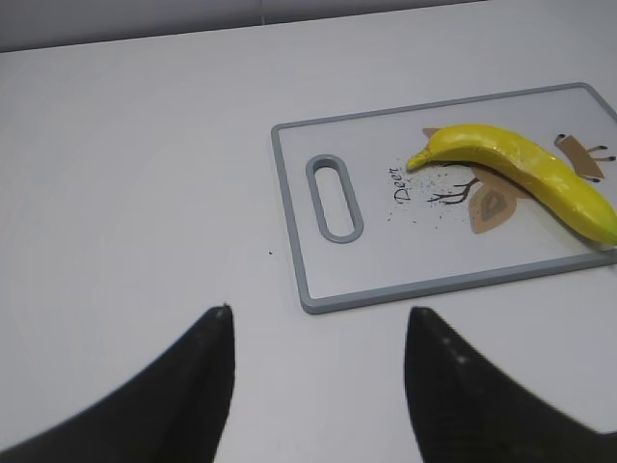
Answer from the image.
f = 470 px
1. How much distance lies between the surface at (404, 204) and the board at (385, 289), point to point? Round it. Don't use digits.
Nine centimetres.
2. How far is the surface at (599, 381) from the surface at (335, 57)? Round it. Don't use digits.
Forty-two centimetres.
3. For this photo, is the surface at (375, 366) or the surface at (335, 57) closer to the camera?
The surface at (375, 366).
4. does the camera sit more than 71 centimetres from the surface at (404, 204)
Nope.
5. Next, the distance between the surface at (307, 349) and the surface at (375, 366). Round it. Don't use digits.
Five centimetres.
